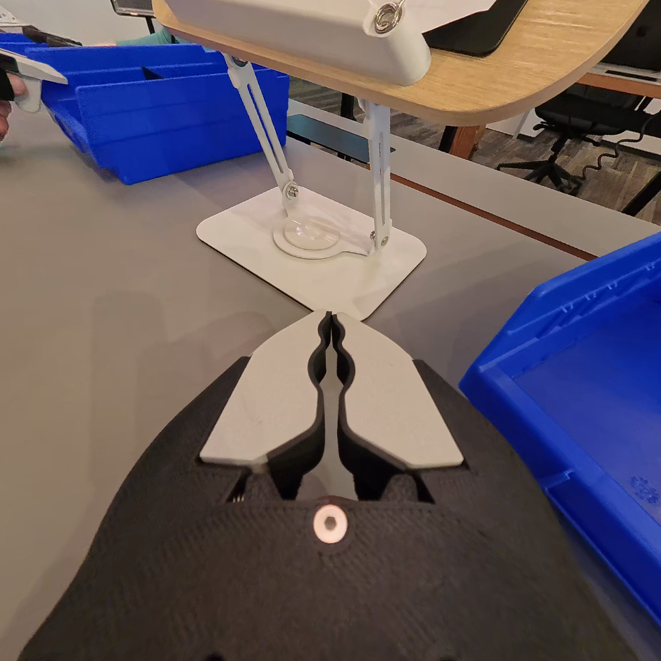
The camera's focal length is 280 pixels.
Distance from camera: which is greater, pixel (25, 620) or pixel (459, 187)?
Pixel (459, 187).
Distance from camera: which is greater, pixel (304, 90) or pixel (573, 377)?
Pixel (304, 90).
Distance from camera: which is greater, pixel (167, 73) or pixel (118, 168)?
Pixel (167, 73).
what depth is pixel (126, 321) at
23.0 centimetres.
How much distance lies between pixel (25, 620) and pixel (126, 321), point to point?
17.7 centimetres.
